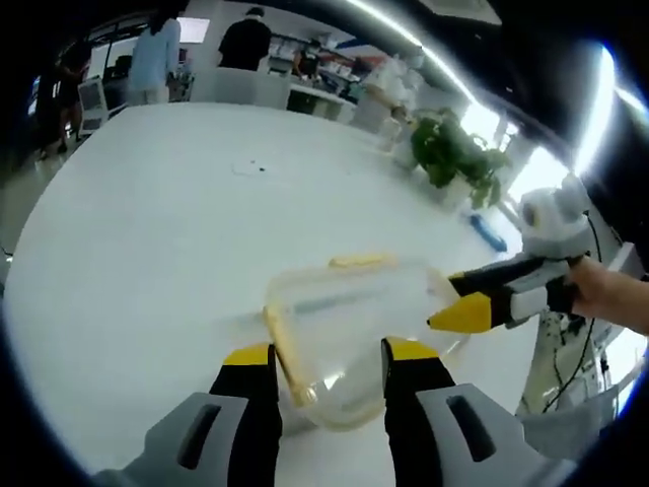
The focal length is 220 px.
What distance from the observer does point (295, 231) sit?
0.282 meters

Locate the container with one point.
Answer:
(351,325)

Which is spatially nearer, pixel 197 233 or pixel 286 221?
pixel 197 233

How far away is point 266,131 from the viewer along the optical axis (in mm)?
529

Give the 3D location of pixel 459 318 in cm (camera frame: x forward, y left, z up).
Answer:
(13.2, -9.6, -5.5)

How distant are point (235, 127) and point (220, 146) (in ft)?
0.522

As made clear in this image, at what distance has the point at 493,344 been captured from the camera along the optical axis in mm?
259

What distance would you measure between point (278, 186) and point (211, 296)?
22.4cm

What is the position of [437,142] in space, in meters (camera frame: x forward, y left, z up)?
(0.543, -0.323, 0.307)

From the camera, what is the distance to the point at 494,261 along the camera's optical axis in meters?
0.507

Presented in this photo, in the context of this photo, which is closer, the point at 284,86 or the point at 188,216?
the point at 188,216

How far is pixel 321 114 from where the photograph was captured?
2.860 metres

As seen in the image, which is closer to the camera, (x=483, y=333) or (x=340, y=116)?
(x=483, y=333)

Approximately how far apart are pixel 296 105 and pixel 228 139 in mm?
3230

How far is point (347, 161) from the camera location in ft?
1.824

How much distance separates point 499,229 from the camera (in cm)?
83.3

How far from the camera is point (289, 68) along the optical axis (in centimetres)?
314.3

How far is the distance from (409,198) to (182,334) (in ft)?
1.815
